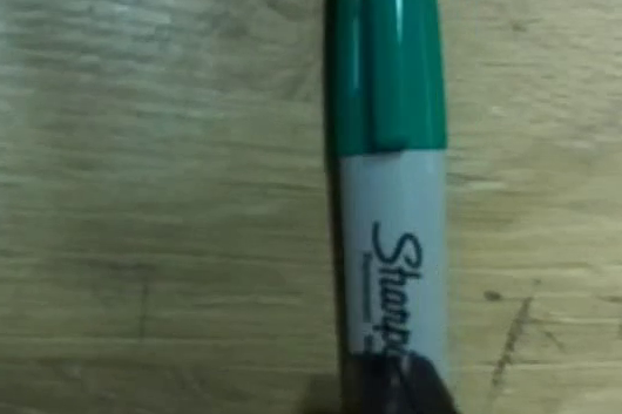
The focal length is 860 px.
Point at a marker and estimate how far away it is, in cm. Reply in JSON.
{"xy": [386, 36], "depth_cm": 17.2}
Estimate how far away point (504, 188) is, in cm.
19.9
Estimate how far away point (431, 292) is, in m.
0.175
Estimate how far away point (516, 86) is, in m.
0.198
